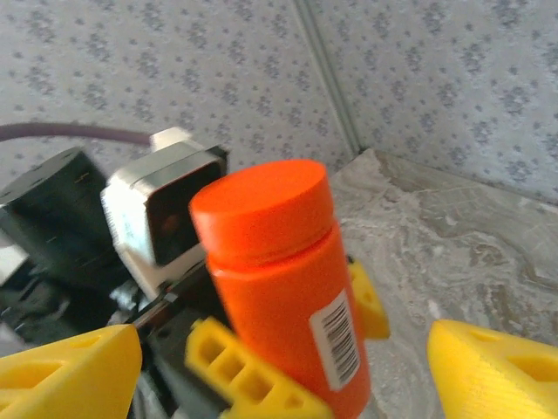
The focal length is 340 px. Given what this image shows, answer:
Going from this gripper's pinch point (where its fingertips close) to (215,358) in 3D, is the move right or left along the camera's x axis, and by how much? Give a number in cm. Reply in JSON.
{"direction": "left", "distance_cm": 2.7}

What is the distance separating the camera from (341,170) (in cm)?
86.6

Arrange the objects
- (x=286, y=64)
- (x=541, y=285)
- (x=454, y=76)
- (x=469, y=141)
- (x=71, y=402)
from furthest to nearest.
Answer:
1. (x=286, y=64)
2. (x=469, y=141)
3. (x=454, y=76)
4. (x=541, y=285)
5. (x=71, y=402)

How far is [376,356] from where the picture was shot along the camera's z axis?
47.1 centimetres

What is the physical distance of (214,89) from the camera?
732mm

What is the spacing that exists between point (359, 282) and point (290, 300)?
6.4 centimetres

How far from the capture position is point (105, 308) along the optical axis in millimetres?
208

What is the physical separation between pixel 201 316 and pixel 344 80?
0.78m

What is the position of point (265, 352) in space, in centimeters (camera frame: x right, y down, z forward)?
(-0.5, 5.2, 12.5)

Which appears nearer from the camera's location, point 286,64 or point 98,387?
point 98,387

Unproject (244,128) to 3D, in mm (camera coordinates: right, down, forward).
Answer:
(-83, -189, 792)

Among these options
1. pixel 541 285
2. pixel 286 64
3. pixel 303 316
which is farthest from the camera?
pixel 286 64

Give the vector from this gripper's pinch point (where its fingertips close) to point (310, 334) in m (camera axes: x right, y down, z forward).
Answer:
(0.010, 0.008, 0.026)

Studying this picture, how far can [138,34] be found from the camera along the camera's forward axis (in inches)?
25.08

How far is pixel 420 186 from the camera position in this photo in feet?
2.27

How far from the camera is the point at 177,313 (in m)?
0.15

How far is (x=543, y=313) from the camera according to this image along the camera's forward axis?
0.42 m

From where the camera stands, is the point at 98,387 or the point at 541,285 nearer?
the point at 98,387

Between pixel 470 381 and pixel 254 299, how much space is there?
6.4cm

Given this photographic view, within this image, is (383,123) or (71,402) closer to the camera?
(71,402)

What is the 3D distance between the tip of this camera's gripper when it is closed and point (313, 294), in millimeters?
24

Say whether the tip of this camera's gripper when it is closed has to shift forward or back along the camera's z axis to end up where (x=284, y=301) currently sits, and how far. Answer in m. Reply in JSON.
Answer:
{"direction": "forward", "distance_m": 0.018}

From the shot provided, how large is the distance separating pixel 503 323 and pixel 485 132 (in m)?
0.32

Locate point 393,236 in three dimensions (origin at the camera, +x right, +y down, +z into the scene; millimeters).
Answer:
(207, 50, 622)

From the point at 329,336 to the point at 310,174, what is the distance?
5.9cm

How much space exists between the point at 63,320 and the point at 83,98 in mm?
577

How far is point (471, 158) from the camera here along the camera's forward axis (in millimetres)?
632
